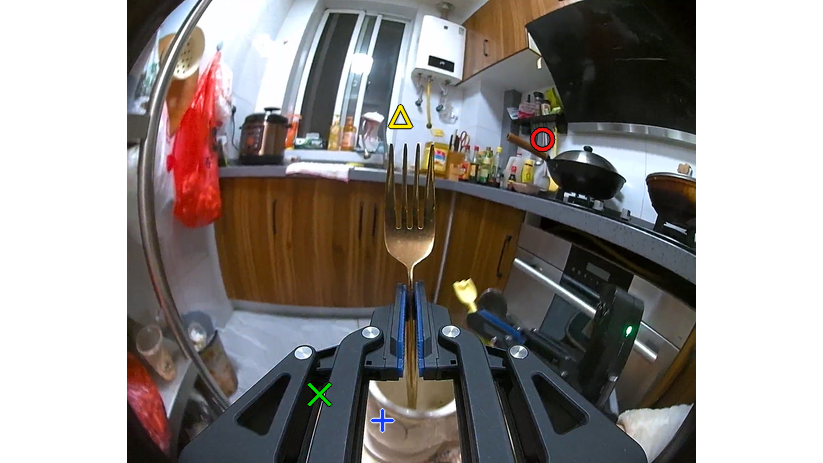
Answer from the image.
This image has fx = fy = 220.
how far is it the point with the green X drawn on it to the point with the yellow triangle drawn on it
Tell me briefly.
Roughly 63 inches in a straight line.
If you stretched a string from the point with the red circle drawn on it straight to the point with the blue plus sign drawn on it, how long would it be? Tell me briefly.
Estimated: 54 inches.
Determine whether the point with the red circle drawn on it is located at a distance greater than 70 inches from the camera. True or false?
false
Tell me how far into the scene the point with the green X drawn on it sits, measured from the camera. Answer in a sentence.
It's about 2 inches away.
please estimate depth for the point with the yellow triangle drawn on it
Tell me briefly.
Around 54 inches.
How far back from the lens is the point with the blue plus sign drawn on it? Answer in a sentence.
I'd estimate 5 inches.
